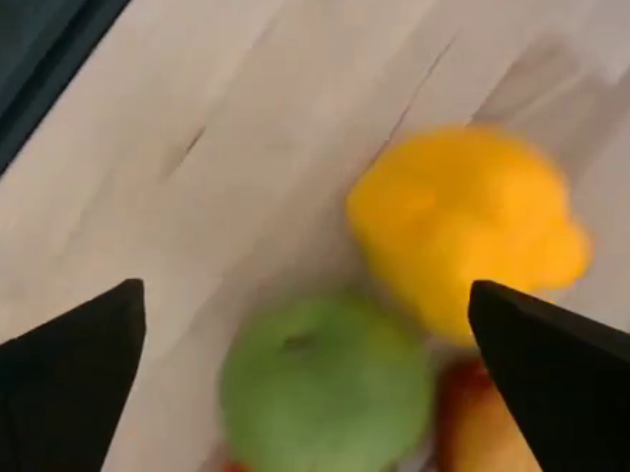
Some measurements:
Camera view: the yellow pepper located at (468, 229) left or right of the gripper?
Hmm, right.

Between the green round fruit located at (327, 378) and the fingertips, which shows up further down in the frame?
In the frame, the green round fruit located at (327, 378) appears further down.

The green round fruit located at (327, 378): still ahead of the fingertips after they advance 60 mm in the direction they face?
no

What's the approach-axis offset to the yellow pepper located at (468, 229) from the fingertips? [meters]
Around 0.043 m to go.

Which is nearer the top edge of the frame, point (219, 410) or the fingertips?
The fingertips are closer to the top edge than point (219, 410).

